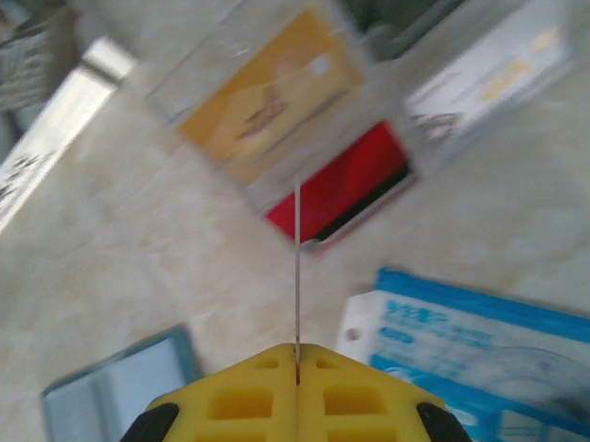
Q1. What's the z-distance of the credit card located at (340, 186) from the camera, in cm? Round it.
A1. 21 cm.

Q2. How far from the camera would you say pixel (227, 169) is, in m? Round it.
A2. 0.21 m.

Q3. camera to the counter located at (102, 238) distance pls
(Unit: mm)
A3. 324 mm.

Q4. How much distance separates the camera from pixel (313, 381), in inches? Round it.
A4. 3 in.

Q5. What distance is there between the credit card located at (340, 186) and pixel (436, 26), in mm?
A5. 95 mm.

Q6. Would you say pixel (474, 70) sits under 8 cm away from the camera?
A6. No.

